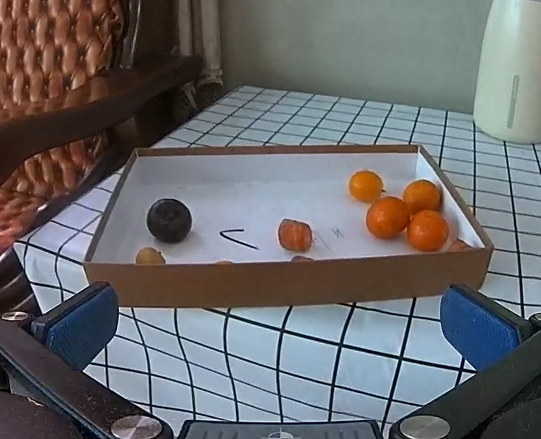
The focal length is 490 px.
Tell me how far into the scene the surface at (476, 252) sits, measured from the camera. (in inches) No need to be exact.
15 inches
Estimate depth: the surface at (104, 273). (in inches) No need to be exact.
15 inches
From where this photo was taken, how far away is the surface at (307, 186)? (in inches) No need to be exact.
22 inches
Does the surface at (331, 117) or the surface at (215, 50) sit farther from the camera?
the surface at (215, 50)
How far is the surface at (476, 252) located from the surface at (215, 50)? (in inches) No need to be exact.
27 inches
